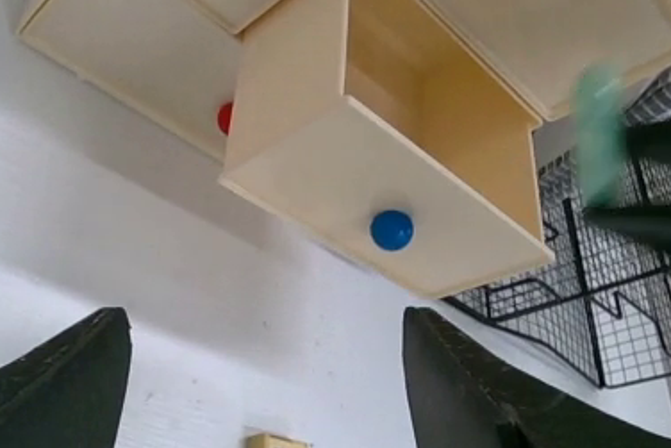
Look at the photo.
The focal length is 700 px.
The drawer at (364,118) stays where it is. Does the small glossy blue round knob need to move up or down in the image to get there?
Answer:
up
is the small glossy blue round knob on the left or right of the robot's hand in this shot?
Answer:
right
Judging by the photo, is the drawer at (364,118) left of the gripper fingertips or right of them?
Answer:
right
If the gripper moves 200 mm forward, will its fingertips undershoot the drawer at (364,118)?
Answer:
nope
